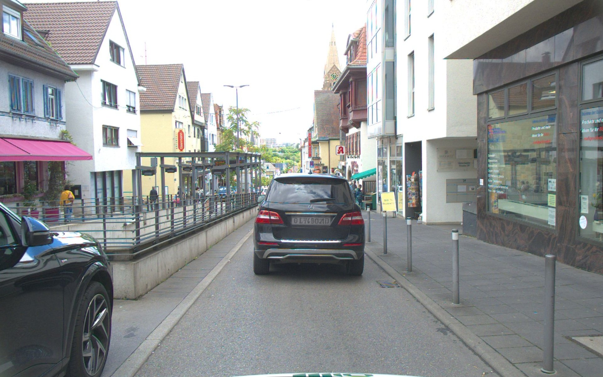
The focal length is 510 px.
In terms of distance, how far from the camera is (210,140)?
73.8 m

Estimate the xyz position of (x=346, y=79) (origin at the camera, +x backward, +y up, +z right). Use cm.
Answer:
(-3595, 717, 283)

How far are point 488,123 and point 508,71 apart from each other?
166 centimetres

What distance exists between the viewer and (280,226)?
798 cm

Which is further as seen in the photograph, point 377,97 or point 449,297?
point 377,97

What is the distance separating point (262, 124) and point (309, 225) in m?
29.5

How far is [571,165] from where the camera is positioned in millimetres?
8679

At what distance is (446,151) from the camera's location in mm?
18082

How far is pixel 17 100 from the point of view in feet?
73.1

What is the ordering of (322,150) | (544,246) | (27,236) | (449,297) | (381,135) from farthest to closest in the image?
(322,150)
(381,135)
(544,246)
(449,297)
(27,236)

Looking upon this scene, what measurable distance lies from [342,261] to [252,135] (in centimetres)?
3024

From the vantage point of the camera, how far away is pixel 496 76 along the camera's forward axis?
454 inches

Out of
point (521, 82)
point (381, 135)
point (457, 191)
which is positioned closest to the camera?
point (521, 82)

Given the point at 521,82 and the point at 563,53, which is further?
the point at 521,82

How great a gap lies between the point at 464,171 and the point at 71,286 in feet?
54.0

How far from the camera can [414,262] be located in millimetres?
9101

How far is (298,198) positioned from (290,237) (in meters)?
0.61

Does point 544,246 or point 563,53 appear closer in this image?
point 563,53

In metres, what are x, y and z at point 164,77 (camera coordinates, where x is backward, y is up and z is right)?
(-53.66, 10.92, -15.05)

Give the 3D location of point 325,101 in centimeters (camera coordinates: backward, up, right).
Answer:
(-7292, 1157, 271)

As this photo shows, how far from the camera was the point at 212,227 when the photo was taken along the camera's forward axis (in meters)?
12.8

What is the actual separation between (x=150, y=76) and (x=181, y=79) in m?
3.20

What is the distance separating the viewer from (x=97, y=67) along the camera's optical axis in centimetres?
2968
